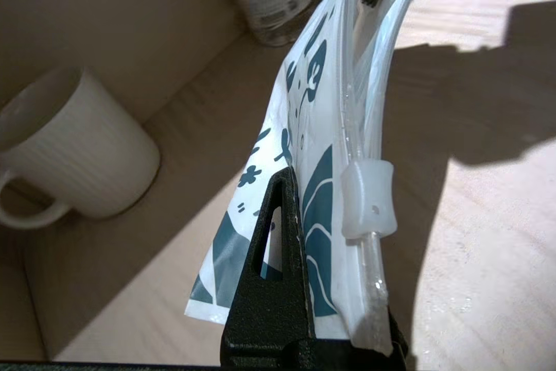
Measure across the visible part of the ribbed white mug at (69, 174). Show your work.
Actual span: about 11.4 cm
Edges: (5, 106), (109, 216)
Span in the image = sqrt((109 - 5)^2 + (216 - 106)^2) = 151 px
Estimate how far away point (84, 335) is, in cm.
23.6
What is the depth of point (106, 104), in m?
0.254
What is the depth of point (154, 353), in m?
0.210
